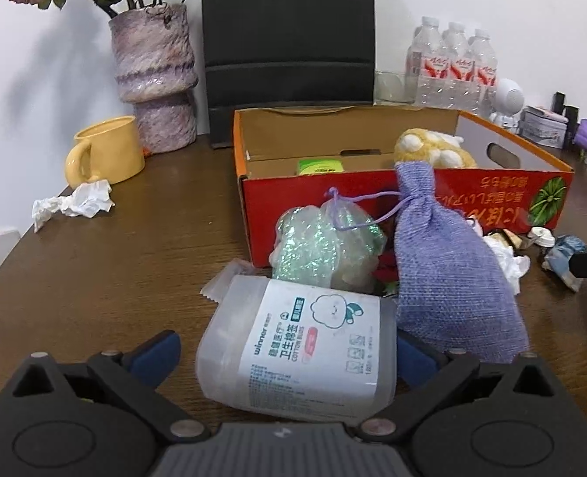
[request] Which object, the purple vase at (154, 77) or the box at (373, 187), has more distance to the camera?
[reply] purple vase
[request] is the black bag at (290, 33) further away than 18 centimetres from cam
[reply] Yes.
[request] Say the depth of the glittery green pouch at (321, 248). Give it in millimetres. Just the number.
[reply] 171
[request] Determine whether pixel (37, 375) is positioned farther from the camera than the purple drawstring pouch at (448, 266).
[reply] No.
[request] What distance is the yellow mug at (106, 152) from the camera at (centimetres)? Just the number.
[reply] 37.1
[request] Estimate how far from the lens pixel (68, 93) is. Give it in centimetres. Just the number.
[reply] 49.0
